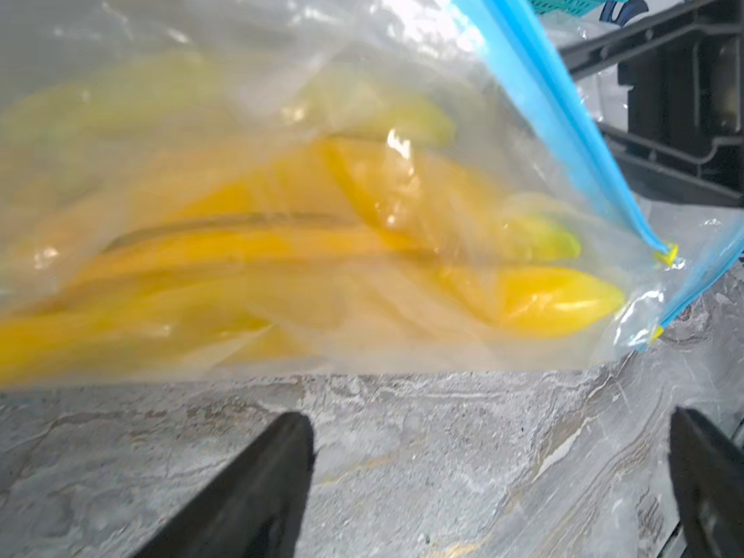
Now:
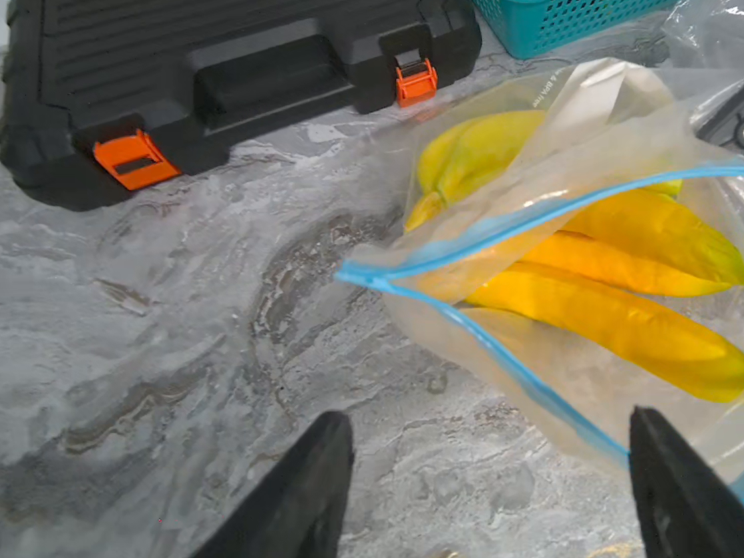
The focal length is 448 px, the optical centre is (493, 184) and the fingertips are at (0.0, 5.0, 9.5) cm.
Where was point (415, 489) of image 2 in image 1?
[47, 520]
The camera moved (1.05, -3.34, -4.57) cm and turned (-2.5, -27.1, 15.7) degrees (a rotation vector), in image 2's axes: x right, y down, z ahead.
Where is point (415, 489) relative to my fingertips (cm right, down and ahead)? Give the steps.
Match in image 1: (47, 520)
Lens distortion: small, but non-square pixels can throw off triangulation
Depth ≈ 27.9 cm
Right of the camera ≈ -4.9 cm
Down from the camera ≈ 17.9 cm
From the fingertips = (right, down, depth) - fingertips = (-4.9, 17.9, 27.9) - (0.0, 5.0, 9.5) = (-4.9, 12.9, 18.4) cm
Between the fingers? no
